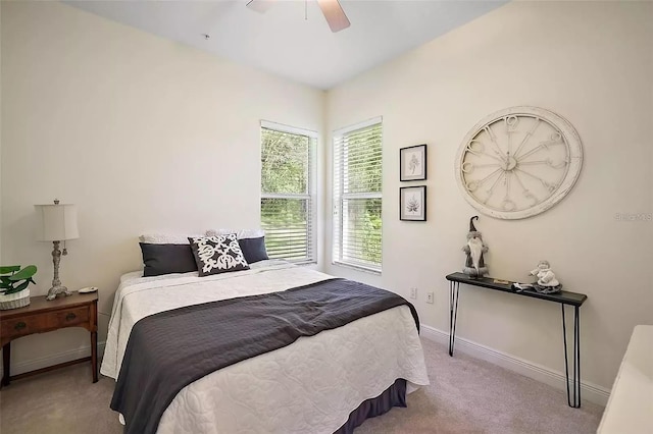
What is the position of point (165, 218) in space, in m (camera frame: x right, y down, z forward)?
(-1.53, 0.01, 2.85)

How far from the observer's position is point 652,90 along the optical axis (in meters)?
1.76

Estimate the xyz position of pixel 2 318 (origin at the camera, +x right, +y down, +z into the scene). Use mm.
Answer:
(-2017, 632, 1856)

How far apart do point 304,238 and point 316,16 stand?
2.49 meters

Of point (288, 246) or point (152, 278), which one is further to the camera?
point (288, 246)

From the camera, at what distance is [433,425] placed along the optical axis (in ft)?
5.62

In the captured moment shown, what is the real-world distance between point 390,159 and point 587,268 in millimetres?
1898

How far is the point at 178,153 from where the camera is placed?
2.91m

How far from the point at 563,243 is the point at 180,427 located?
8.13ft

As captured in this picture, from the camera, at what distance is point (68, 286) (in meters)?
2.40

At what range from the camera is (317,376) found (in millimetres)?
1434

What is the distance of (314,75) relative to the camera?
3.57 meters

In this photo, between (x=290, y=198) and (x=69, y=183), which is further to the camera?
(x=290, y=198)

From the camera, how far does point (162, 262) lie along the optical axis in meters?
2.46

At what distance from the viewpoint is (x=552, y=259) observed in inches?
84.0

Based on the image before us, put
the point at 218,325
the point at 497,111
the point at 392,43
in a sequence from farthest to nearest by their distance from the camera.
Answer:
the point at 392,43 → the point at 497,111 → the point at 218,325

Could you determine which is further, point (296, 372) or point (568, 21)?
point (568, 21)

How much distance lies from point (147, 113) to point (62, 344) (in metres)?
2.06

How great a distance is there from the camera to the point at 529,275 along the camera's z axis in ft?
7.36

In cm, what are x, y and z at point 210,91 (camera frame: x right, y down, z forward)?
(-121, -132, 311)

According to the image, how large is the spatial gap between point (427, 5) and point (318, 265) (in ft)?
9.94

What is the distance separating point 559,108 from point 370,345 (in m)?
2.07

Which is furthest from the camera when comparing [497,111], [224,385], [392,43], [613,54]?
[392,43]
